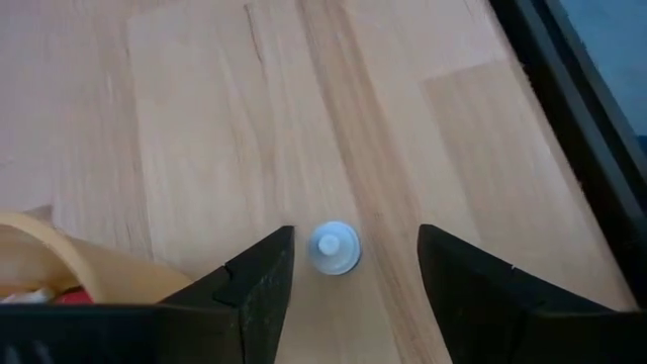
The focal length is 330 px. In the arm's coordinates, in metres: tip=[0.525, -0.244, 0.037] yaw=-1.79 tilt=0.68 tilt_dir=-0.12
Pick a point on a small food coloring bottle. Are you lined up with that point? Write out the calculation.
Small food coloring bottle: pixel (335, 248)
Where the gripper would land if it went straight down: (356, 242)
Gap right in the image ≈ -0.007 m
Gap up in the image ≈ -0.004 m
Image right, in the arm's axes = (cos(yaw), sin(yaw)) = (cos(-1.79), sin(-1.79)) = (-0.217, -0.976)
Image up, in the arm's axes = (-sin(yaw), cos(yaw)) = (0.976, -0.217)
Move = gap right × image right + gap up × image up = -0.007 × (-0.217, -0.976) + (-0.004) × (0.976, -0.217) = (-0.002, 0.008) m
Target = tip + move = (0.525, -0.244) + (-0.002, 0.008) = (0.523, -0.236) m
Length of the move = √((-0.002)² + 0.008²) = 0.008 m
Lined up (within 0.02 m)? 0.008 < 0.02, so yes
